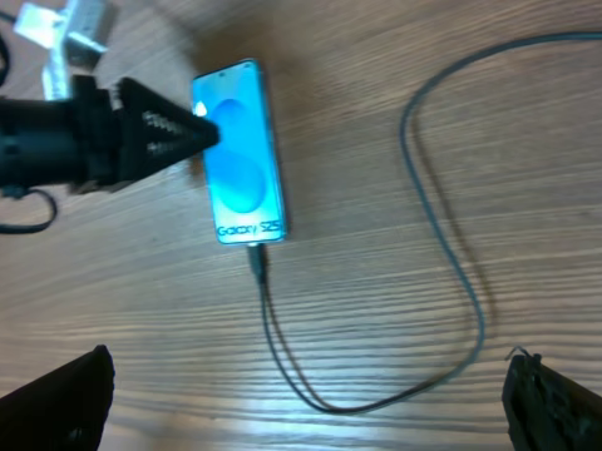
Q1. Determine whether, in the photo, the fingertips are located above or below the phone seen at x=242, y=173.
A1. The fingertips appear below the phone seen at x=242, y=173 in the photo.

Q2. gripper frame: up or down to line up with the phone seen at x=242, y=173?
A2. It's down.

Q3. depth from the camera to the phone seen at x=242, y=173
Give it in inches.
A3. Approximately 13.3 in.

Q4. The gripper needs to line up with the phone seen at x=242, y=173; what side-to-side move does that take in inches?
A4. About 2.3 in left, I think.

